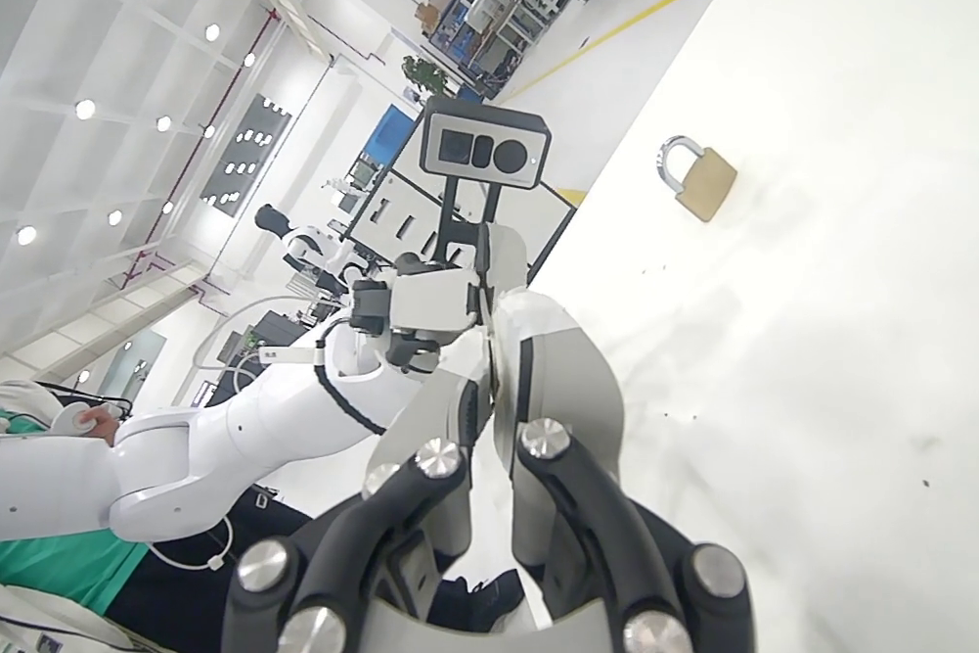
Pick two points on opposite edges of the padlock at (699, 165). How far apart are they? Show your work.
Physical size ≈ 4.3 cm
Opposite edges: (676, 195), (712, 149)
Size in the image = √((712 - 676)² + (195 - 149)²) = 58 px
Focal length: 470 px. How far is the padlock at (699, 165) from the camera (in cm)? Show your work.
Depth = focal length × physical size / size in the image = 470 × 4.3 / 58 = 34.8 cm
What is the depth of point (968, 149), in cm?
21.5
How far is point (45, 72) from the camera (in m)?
3.45
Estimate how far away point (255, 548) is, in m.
0.07
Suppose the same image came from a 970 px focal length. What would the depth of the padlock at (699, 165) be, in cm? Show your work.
Depth = focal length × physical size / size in the image = 970 × 4.3 / 58 = 71.9 cm
